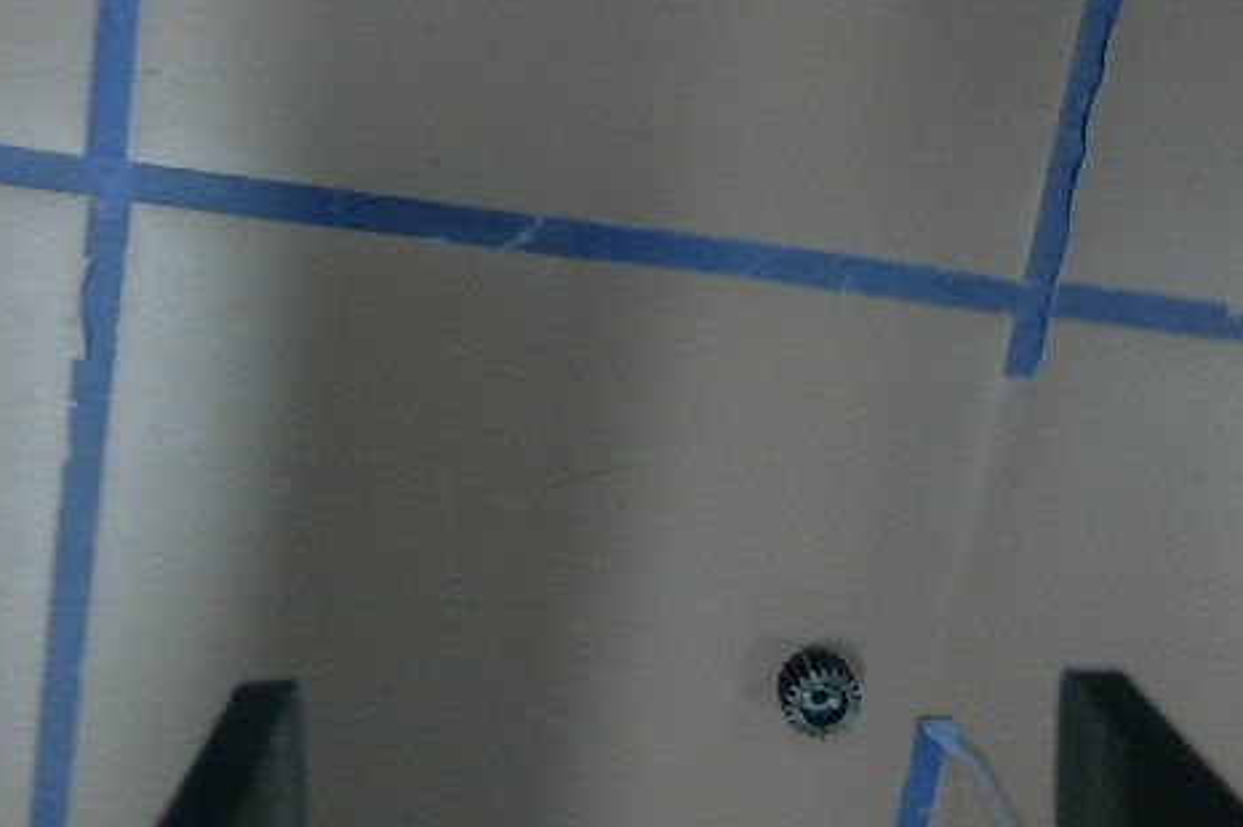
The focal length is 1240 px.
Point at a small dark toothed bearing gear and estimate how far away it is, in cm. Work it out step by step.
Pixel: (820, 692)
Opposite edges: (782, 709), (856, 672)
Size in pixels = √((856 - 782)² + (709 - 672)²) = 83 px
Physical size ≈ 2.3 cm
Depth = focal length · physical size / size in pixels = 1240 · 2.3 / 83 = 34.4 cm
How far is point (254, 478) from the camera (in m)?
0.32
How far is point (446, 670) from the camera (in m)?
0.34
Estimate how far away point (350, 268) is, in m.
0.32
